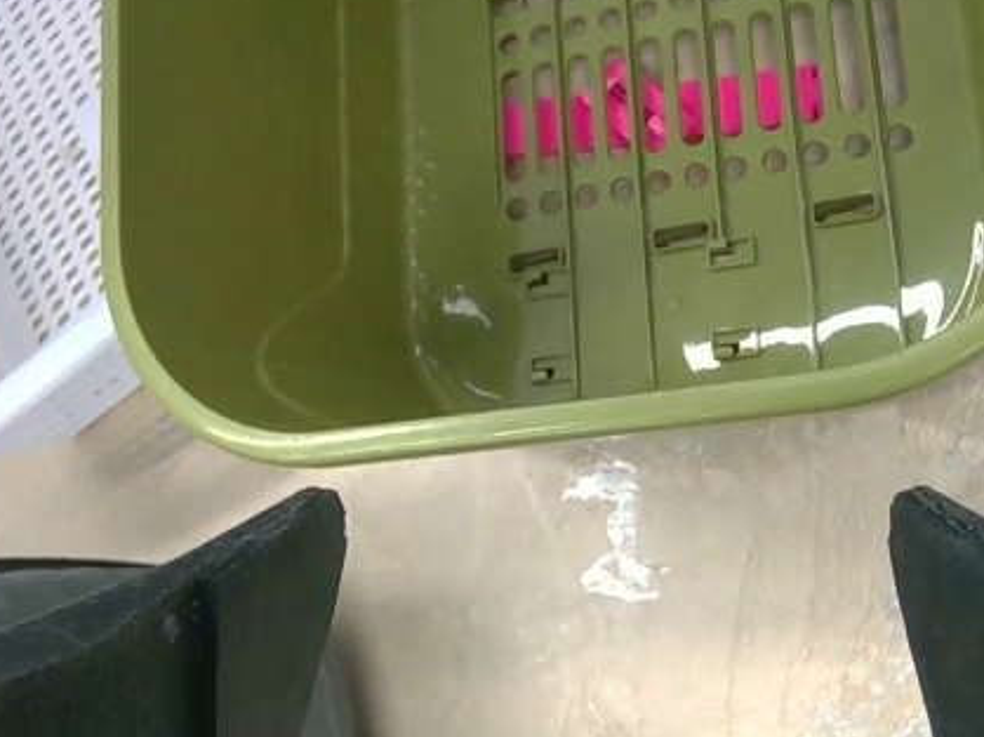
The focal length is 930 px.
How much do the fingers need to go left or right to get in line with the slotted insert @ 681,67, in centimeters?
2.6 cm to the right
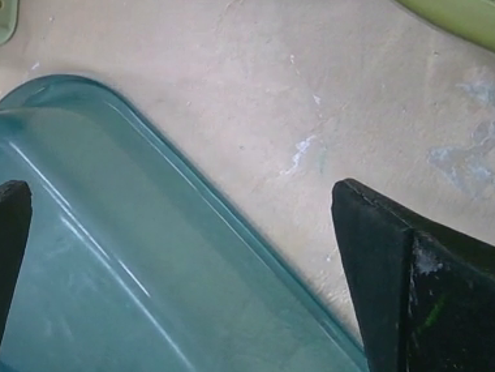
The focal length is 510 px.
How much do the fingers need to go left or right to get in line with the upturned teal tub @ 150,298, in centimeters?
1.6 cm to the left
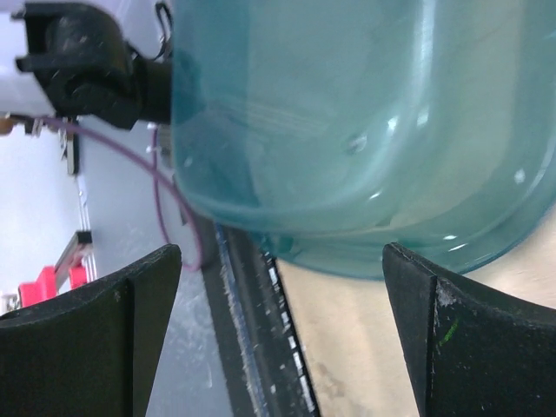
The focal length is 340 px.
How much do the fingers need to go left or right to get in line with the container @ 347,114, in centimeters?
4.6 cm to the right
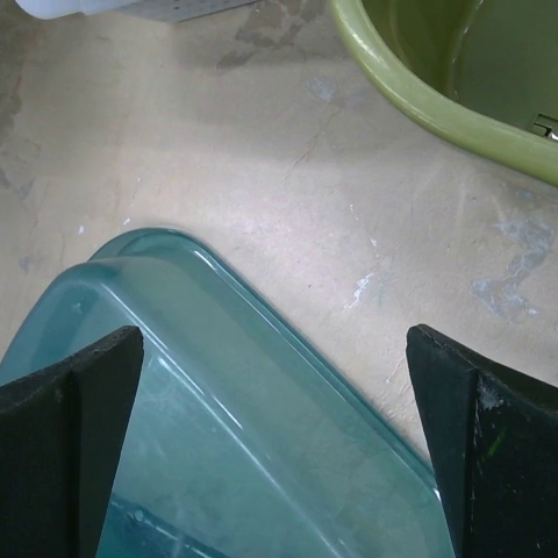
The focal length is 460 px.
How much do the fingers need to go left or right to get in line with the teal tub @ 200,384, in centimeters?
4.3 cm to the left
